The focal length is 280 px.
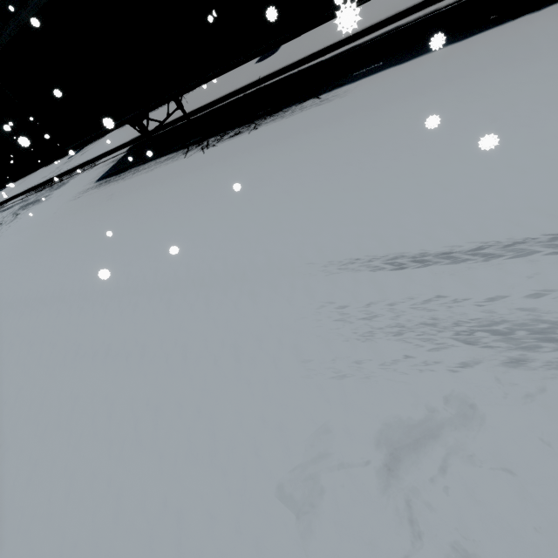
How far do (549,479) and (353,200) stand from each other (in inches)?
112

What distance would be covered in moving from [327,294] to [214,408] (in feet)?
4.62

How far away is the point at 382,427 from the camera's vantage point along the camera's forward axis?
1.78 metres

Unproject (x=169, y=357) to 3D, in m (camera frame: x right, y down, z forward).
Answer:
(-1.15, 0.83, 2.94)

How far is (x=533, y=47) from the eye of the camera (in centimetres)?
396

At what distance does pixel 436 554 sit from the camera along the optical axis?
1.35 meters

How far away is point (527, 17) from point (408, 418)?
6822 mm

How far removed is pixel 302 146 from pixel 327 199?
191 centimetres

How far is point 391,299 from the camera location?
2324 millimetres

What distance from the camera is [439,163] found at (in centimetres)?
319

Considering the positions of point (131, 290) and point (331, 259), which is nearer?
point (331, 259)

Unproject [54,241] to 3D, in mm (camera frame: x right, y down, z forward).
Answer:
(-6111, -1009, 7594)

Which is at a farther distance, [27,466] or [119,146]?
[119,146]

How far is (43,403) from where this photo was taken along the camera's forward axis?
3.32 m

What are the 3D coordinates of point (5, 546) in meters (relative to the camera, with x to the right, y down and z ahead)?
(-2.28, 2.23, 2.32)

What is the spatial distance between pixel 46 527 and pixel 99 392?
3.63 ft

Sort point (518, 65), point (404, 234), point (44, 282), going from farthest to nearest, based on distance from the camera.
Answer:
point (44, 282), point (518, 65), point (404, 234)

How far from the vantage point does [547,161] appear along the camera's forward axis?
2.59 metres

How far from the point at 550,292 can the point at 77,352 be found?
4948mm

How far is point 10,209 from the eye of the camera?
1525 centimetres

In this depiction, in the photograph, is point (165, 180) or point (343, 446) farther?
point (165, 180)

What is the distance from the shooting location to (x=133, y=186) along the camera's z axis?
7980 mm

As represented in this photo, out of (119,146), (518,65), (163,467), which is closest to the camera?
(163,467)
